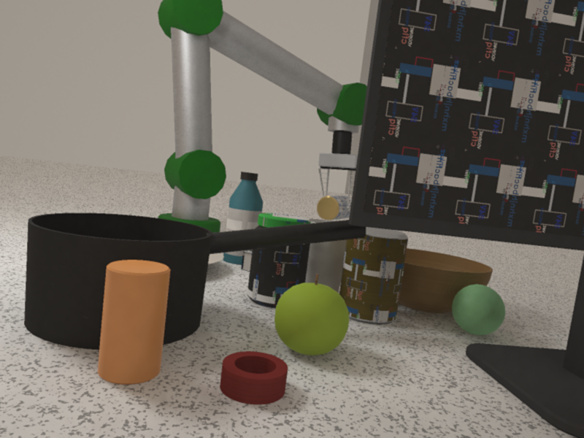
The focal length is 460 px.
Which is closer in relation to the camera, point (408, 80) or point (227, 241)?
point (408, 80)

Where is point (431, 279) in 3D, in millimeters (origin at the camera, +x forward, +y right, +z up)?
(590, 178, -77)

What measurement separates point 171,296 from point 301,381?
136 millimetres

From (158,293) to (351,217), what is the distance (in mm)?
161

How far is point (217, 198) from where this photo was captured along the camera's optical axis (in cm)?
229.7

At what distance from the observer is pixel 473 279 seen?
23.43 inches

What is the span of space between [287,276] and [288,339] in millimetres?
150

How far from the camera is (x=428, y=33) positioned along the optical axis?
14.41 inches

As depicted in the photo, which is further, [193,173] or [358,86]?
[358,86]

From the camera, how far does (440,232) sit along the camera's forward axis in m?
0.39

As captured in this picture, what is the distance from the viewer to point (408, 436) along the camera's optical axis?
31.3 centimetres

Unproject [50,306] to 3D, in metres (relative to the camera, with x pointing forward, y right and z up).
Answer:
(0.389, -0.203, -0.073)

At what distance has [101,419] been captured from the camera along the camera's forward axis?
28.9cm

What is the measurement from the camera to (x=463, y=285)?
593mm

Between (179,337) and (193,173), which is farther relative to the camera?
(193,173)

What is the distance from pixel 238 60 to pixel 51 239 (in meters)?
0.80

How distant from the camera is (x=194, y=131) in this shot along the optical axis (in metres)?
1.02
